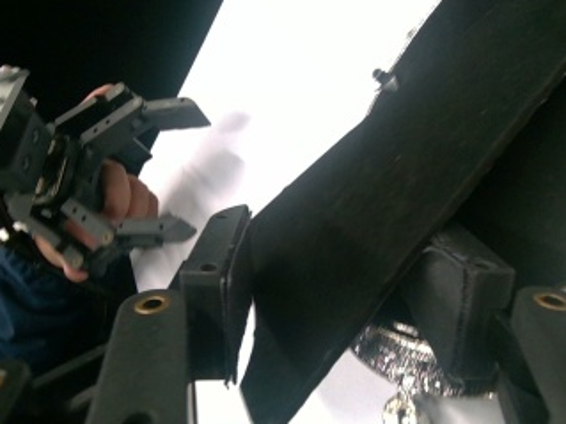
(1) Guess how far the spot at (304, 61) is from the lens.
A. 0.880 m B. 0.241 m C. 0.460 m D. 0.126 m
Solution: B
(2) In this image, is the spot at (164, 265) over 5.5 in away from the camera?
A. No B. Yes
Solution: B
